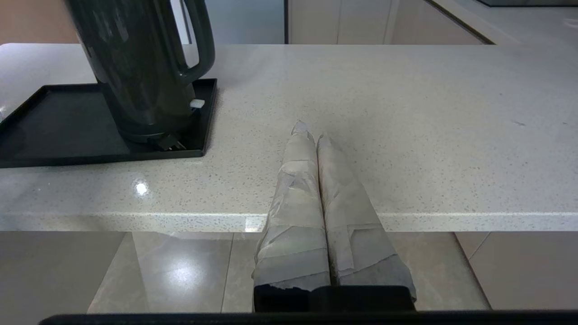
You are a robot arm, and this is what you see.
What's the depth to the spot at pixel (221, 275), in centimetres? 119.7 centimetres
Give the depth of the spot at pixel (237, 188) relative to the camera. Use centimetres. 38.7 centimetres
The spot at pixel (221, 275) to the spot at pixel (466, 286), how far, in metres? 1.005 metres
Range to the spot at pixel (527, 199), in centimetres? 38.5 centimetres
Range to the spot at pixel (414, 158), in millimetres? 435 millimetres
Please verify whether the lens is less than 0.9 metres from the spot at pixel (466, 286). No
